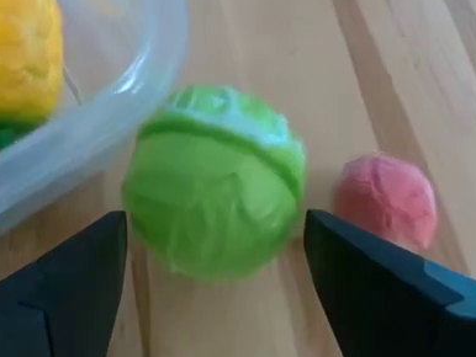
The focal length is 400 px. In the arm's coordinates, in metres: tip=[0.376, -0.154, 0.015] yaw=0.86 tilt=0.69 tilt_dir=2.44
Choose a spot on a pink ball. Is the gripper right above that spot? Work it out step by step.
Pink ball: at (384, 202)
Spot straight below the gripper: (220, 227)
Gap right in the picture ≈ 0.046 m
Gap up in the picture ≈ 0.006 m
Picture right, in the arm's axes = (cos(yaw), sin(yaw)) = (cos(0.86), sin(0.86)) = (0.652, 0.758)
Picture up, in the arm's axes = (-sin(yaw), cos(yaw)) = (-0.758, 0.652)
Move = gap right × picture right + gap up × picture up = 0.046 × (0.652, 0.758) + 0.006 × (-0.758, 0.652) = (0.025, 0.039) m
New position = tip + move = (0.376, -0.154) + (0.025, 0.039) = (0.401, -0.115) m
Distance to move = √(0.025² + 0.039²) = 0.046 m
Lined up (within 0.02 m)? 0.046 ≥ 0.02, so no
